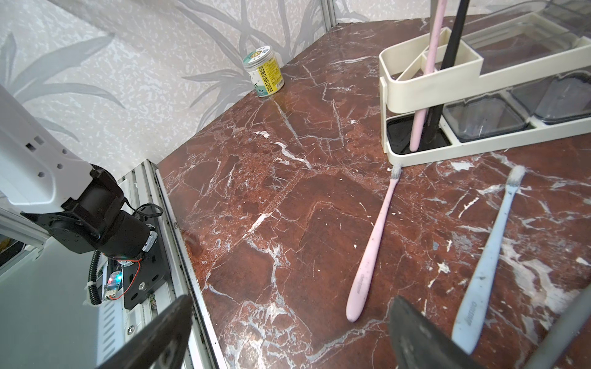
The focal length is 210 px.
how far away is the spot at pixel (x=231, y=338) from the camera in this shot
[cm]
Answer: About 22.9 centimeters.
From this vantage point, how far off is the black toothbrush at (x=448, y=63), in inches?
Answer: About 8.2 inches.
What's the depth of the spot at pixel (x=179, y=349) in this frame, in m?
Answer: About 0.085 meters.
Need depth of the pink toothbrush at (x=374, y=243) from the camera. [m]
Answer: About 0.226 meters.
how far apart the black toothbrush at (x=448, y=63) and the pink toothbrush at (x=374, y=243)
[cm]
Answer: About 18.6 centimeters.
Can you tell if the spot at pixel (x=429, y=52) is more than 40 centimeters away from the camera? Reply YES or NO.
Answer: NO.
